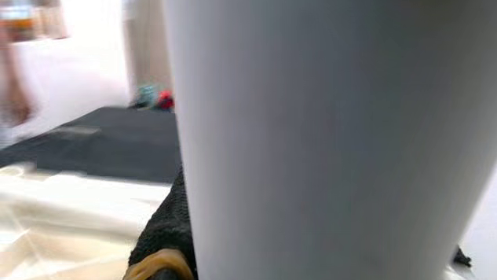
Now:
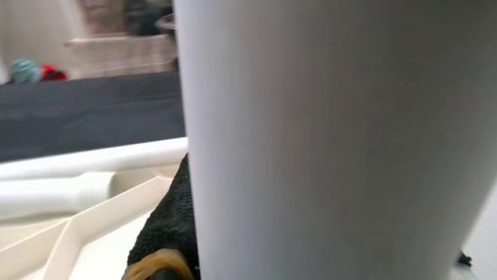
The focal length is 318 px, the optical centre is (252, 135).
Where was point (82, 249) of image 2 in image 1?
out of view
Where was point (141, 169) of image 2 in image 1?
hidden
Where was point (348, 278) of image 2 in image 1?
out of view
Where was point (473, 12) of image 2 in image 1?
out of view
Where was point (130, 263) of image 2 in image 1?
on the gripper
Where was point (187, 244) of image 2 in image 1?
on the gripper
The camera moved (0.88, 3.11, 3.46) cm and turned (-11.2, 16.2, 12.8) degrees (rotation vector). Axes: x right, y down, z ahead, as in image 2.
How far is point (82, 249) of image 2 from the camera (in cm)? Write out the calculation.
Same point in image 1: out of view, so can't triangulate
Depth ~ 27.2 cm
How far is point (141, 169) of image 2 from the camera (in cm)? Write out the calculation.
Same point in image 1: hidden, so can't triangulate
Depth ~ 33.3 cm
